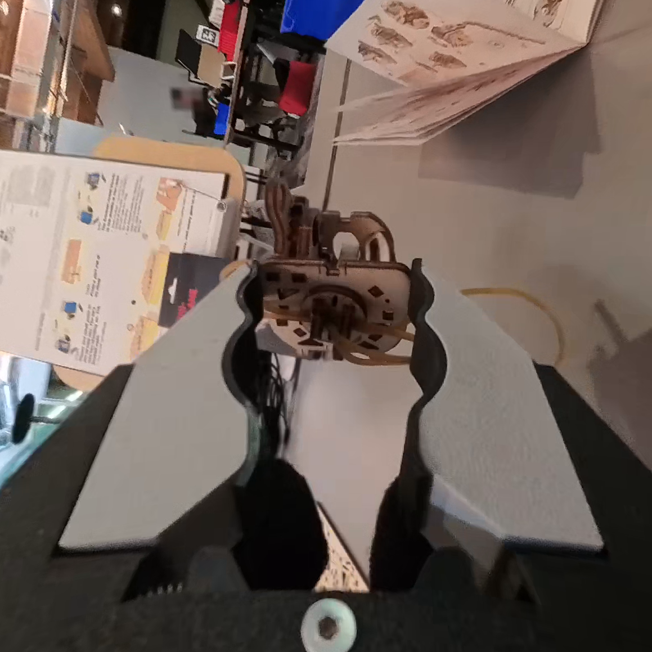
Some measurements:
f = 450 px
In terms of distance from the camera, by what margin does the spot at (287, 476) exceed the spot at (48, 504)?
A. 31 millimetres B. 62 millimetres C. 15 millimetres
A. 31 millimetres
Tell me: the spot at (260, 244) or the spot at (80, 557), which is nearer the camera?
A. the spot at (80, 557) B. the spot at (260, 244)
A. the spot at (80, 557)
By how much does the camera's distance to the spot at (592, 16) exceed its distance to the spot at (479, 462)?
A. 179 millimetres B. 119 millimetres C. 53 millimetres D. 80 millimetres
B. 119 millimetres
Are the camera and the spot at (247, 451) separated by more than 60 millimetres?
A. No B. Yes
B. Yes
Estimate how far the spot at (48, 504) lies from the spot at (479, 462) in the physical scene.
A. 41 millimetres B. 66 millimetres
B. 66 millimetres
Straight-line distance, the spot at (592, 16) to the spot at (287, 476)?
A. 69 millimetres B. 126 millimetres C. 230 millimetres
C. 230 millimetres
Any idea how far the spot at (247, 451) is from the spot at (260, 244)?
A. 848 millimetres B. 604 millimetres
B. 604 millimetres
